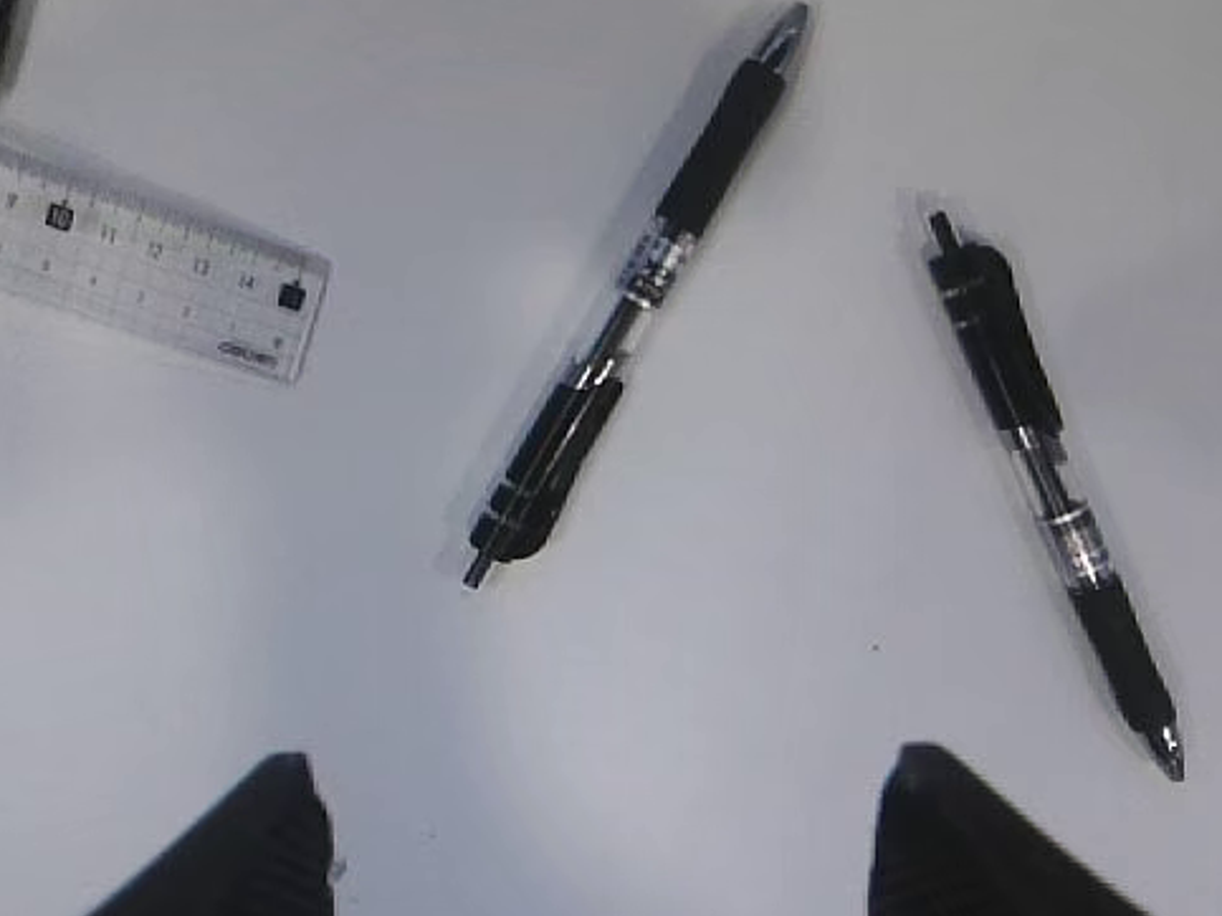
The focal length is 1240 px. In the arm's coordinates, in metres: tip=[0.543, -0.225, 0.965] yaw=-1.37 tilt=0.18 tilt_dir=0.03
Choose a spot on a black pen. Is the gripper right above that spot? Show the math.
Black pen: pixel (970, 269)
Going straight down, the gripper lands at: (558, 459)
Gap right in the picture: about 0.092 m
Gap up in the picture: about 0.041 m
Picture right, in the arm's axes = (cos(yaw), sin(yaw)) = (cos(-1.37), sin(-1.37)) = (0.199, -0.980)
Picture up, in the arm's axes = (-sin(yaw), cos(yaw)) = (0.980, 0.199)
Move = gap right * picture right + gap up * picture up = 0.092 * (0.199, -0.980) + 0.041 * (0.980, 0.199) = (0.058, -0.082) m
Goal = tip + move = (0.543, -0.225) + (0.058, -0.082) = (0.601, -0.307) m
Length of the move = sqrt(0.058^2 + (-0.082)^2) = 0.100 m
Lined up (within 0.02 m)? 0.100 >= 0.02, so no
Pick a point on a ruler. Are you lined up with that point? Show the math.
Ruler: pixel (87, 241)
Going straight down, the gripper lands at: (558, 459)
Gap right in the picture: about -0.102 m
Gap up in the picture: about 0.047 m
Picture right, in the arm's axes = (cos(yaw), sin(yaw)) = (cos(-1.37), sin(-1.37)) = (0.199, -0.980)
Picture up, in the arm's axes = (-sin(yaw), cos(yaw)) = (0.980, 0.199)
Move = gap right * picture right + gap up * picture up = -0.102 * (0.199, -0.980) + 0.047 * (0.980, 0.199) = (0.026, 0.109) m
Goal = tip + move = (0.543, -0.225) + (0.026, 0.109) = (0.569, -0.116) m
Length of the move = sqrt(0.026^2 + 0.109^2) = 0.112 m
Lined up (within 0.02 m)? 0.112 >= 0.02, so no
